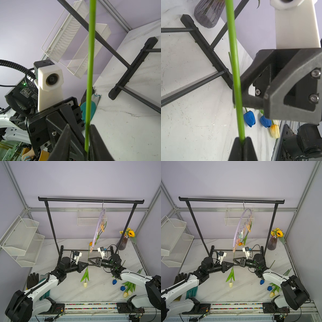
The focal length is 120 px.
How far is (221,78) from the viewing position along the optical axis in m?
0.438

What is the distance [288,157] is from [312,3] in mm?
466

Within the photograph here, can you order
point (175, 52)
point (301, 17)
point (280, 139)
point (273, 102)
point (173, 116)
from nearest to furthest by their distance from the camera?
point (273, 102), point (301, 17), point (173, 116), point (175, 52), point (280, 139)

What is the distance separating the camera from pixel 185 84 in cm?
33.5

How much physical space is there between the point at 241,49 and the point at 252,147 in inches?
24.10

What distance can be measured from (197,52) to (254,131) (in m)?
0.321

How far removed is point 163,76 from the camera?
306 millimetres

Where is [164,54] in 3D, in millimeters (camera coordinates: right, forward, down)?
(-213, 338, -68)

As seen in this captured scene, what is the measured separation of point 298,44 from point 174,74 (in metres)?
0.310

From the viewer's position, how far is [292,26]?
13.4 centimetres

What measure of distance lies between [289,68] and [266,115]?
40 mm

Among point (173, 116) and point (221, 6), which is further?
point (221, 6)

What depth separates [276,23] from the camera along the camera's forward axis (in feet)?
0.470

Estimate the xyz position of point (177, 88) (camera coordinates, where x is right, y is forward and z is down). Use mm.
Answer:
(-164, 316, 18)

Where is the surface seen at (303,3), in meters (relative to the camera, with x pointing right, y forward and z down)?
(0.061, 0.116, -0.071)

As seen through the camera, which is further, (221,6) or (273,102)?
(221,6)

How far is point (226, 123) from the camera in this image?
0.359 meters

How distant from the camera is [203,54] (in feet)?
1.439

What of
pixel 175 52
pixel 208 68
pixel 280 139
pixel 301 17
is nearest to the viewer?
pixel 301 17

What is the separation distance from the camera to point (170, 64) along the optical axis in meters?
0.336

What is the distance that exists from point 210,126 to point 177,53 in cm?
22.1

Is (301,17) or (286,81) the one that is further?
(301,17)

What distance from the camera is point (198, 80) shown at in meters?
0.372
